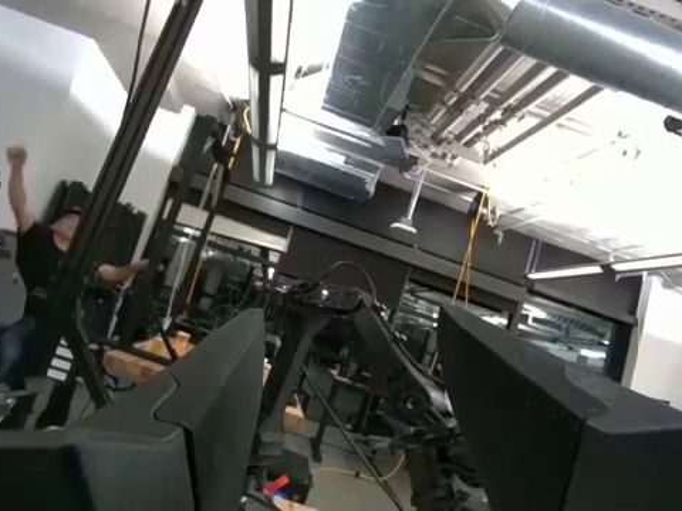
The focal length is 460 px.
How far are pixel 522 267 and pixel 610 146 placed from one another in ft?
6.154

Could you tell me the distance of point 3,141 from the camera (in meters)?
3.379

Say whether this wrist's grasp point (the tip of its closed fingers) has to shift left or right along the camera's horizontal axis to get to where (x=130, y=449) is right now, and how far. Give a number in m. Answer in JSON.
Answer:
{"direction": "left", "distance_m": 0.025}

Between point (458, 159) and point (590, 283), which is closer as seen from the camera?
point (458, 159)

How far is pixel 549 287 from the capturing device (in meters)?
4.987

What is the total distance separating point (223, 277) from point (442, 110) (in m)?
2.561

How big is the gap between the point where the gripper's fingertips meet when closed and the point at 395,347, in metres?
0.575

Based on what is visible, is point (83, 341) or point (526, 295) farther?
point (526, 295)

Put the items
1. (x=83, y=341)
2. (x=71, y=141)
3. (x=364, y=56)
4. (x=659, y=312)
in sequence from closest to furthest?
(x=83, y=341) → (x=364, y=56) → (x=71, y=141) → (x=659, y=312)

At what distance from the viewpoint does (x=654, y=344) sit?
481.2 cm

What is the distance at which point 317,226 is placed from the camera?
4973mm

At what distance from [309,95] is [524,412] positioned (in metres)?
3.833

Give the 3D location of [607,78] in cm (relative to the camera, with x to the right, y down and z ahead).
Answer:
(107.7, -71.6, 190.8)

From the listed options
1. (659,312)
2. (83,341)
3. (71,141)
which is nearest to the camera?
(83,341)

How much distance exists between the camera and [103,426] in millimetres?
55

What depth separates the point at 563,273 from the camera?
4923 millimetres

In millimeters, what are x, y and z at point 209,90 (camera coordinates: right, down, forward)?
(-1175, -1479, 4056)

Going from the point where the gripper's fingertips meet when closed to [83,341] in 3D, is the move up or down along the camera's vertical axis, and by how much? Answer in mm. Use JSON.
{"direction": "down", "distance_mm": 120}

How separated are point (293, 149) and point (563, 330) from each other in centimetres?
334.7

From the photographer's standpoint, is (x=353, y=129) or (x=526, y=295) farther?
(x=526, y=295)

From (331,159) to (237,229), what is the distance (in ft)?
4.344

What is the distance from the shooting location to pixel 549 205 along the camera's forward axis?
4349 mm

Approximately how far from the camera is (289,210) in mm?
5008

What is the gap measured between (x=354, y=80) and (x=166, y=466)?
328.6 centimetres

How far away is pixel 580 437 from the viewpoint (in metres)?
0.063

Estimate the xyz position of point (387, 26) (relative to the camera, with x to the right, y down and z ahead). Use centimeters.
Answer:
(24.9, -124.6, 250.8)

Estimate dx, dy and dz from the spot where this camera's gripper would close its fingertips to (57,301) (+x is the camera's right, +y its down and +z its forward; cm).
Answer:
(-45.4, 5.5, 59.7)
